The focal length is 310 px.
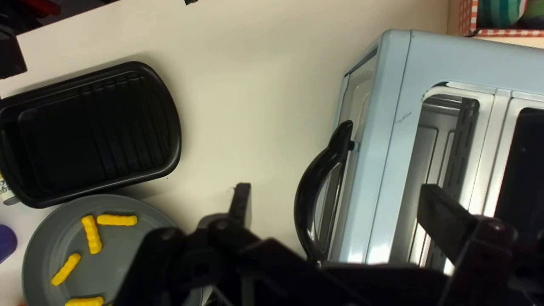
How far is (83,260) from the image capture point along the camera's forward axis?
45.3 cm

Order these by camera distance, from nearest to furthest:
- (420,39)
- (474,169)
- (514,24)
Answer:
(420,39)
(474,169)
(514,24)

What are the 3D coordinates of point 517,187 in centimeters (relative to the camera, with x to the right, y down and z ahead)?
(20.0, 2.8, 25.6)

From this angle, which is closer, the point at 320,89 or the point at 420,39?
the point at 420,39

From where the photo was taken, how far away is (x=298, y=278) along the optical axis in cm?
8.2

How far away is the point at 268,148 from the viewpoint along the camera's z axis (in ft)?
1.421

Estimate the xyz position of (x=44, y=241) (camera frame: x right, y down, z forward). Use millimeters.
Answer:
(-318, 122, 435)

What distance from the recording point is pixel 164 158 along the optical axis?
1.439 feet

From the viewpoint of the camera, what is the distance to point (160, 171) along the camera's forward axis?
0.415m

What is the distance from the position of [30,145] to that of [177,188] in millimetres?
221

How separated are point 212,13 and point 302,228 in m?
0.316

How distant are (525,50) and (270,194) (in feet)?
1.036

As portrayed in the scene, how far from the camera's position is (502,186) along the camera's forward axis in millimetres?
252

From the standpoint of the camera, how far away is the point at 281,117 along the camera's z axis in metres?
0.427

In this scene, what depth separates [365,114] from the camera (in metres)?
0.232

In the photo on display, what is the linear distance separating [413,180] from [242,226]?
25.5 cm

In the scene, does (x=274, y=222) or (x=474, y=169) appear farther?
(x=274, y=222)

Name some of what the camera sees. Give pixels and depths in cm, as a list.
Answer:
- handle (302, 199): 25.2 cm
